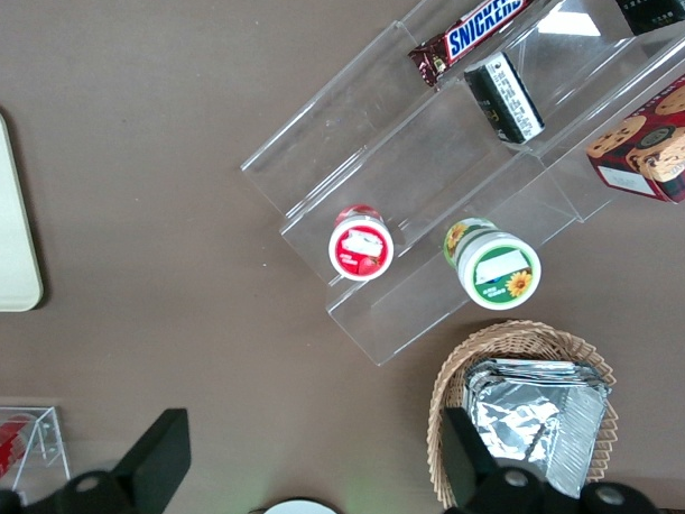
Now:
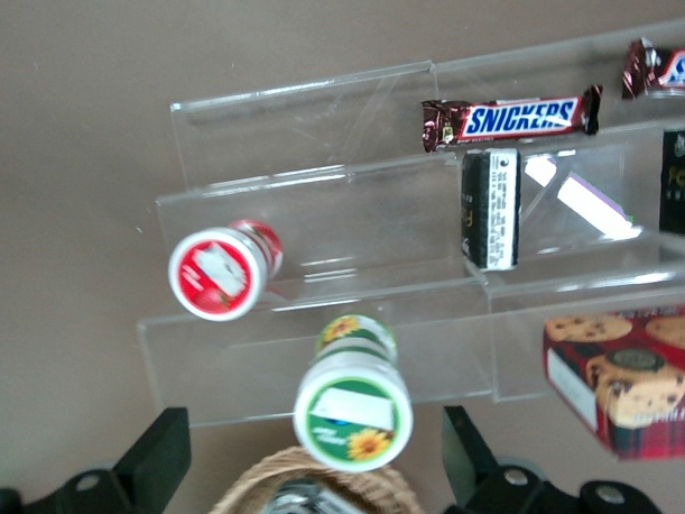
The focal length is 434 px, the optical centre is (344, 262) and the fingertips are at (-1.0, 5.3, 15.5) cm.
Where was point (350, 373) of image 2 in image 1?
[484, 249]
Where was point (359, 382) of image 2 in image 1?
[493, 250]
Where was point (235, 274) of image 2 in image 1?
[373, 241]
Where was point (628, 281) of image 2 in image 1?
[631, 84]
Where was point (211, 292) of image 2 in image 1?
[365, 261]
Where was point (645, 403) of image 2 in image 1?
[673, 159]
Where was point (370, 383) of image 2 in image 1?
[499, 247]
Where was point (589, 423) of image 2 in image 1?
[647, 193]
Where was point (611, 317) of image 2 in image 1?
[629, 119]
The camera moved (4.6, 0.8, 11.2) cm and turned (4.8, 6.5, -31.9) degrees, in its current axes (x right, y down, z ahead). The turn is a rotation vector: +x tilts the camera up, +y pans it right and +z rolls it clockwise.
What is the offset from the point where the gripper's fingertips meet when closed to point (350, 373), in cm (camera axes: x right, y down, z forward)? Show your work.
Same point in image 1: (484, 249)
Lens distortion: small
Without the rotation = (484, 249) rotated by (-4.8, -6.5, 31.9) degrees = (411, 345)
Parallax in x = 411 − 350 = 61 px
Pixels from centre = 411 − 344 = 67 px
Depth = (focal length × move right − pixels from centre × move ahead) ÷ parallax = (434 × 4.6 − 67 × 11.2) ÷ 61 = (1996.4 − 750.4) ÷ 61 = 1246 ÷ 61 = 20.4 cm
Right of the camera = (x − centre x) × depth ÷ focal length = (350 − 344) × 20.4 ÷ 434 = 0.3 cm
Down from the camera = (y − centre y) × depth ÷ focal length = (373 − 262) × 20.4 ÷ 434 = 5.2 cm
Offset = (right, down, depth) − fingertips = (0.3, 5.2, 20.4) − (-1.0, 5.3, 15.5) = (1.3, -0.1, 4.9) cm
Between the fingers? no
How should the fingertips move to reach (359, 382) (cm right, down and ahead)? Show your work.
Same point in image 1: (493, 250)
Lens distortion: small
Without the rotation = (493, 250) rotated by (-4.8, -6.5, 31.9) degrees = (418, 350)
Parallax in x = 418 − 359 = 59 px
Pixels from centre = 418 − 344 = 74 px
Depth = (focal length × move right − pixels from centre × move ahead) ÷ parallax = (434 × 4.6 − 74 × 11.2) ÷ 59 = (1996.4 − 828.8) ÷ 59 = 1167.6 ÷ 59 = 19.8 cm
Right of the camera = (x − centre x) × depth ÷ focal length = (359 − 344) × 19.8 ÷ 434 = 0.7 cm
Down from the camera = (y − centre y) × depth ÷ focal length = (382 − 262) × 19.8 ÷ 434 = 5.5 cm
Offset = (right, down, depth) − fingertips = (0.7, 5.5, 19.8) − (-1.0, 5.3, 15.5) = (1.7, 0.2, 4.3) cm
Between the fingers? no
